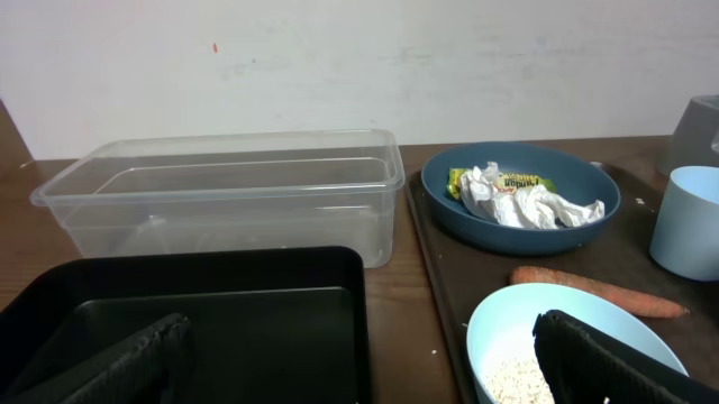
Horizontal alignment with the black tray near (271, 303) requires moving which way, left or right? left
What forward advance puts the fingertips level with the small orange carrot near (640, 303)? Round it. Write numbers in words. fifteen centimetres
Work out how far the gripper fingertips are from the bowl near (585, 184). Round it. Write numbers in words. forty-one centimetres
